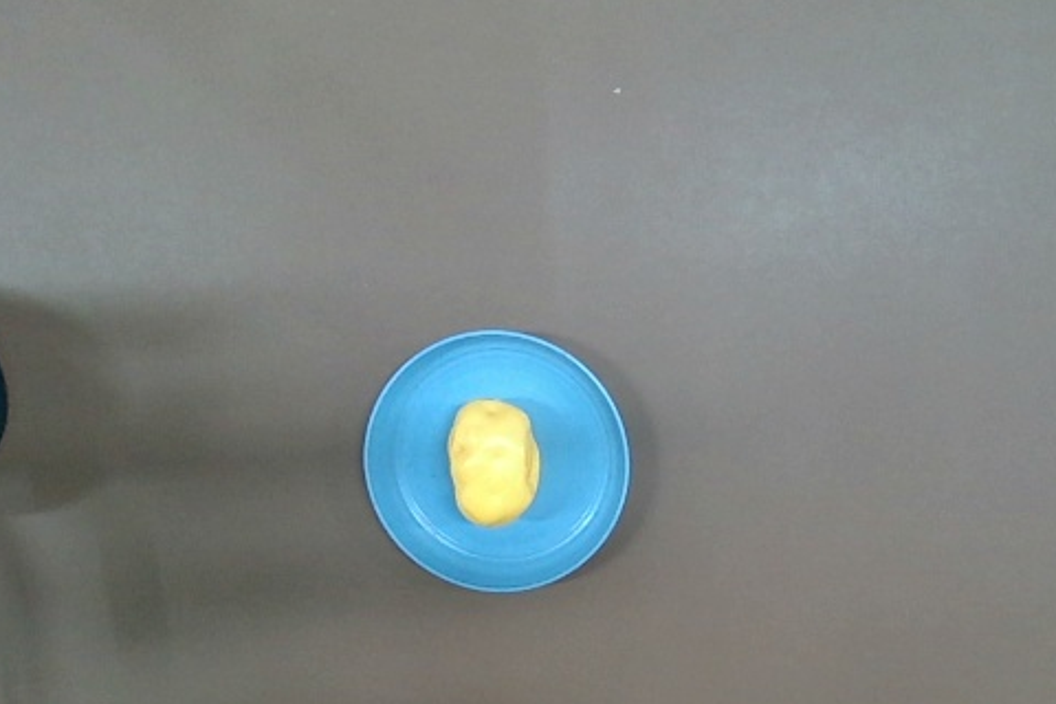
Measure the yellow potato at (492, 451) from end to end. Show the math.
Actual size: about 9.1 cm
Opposite edges: (484, 399), (505, 524)
Size in pixels = sqrt((505 - 484)^2 + (524 - 399)^2) = 127 px
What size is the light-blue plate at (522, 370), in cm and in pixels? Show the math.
Actual size: about 19.6 cm
Opposite edges: (366, 460), (628, 460)
Size in pixels = 628 - 366 = 262 px
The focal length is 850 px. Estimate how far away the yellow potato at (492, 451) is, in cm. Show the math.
Distance from the camera = focal length * actual size / size in pixels = 850 * 9.1 / 127 = 60.9 cm
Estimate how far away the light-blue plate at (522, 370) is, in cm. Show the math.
Distance from the camera = focal length * actual size / size in pixels = 850 * 19.6 / 262 = 63.6 cm
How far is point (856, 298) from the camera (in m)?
0.63
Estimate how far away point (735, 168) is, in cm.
61.2
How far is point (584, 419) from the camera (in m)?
0.64
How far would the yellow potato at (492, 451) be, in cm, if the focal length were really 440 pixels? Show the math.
Distance from the camera = focal length * actual size / size in pixels = 440 * 9.1 / 127 = 31.5 cm
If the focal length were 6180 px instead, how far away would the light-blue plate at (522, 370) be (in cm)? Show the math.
Distance from the camera = focal length * actual size / size in pixels = 6180 * 19.6 / 262 = 462.3 cm
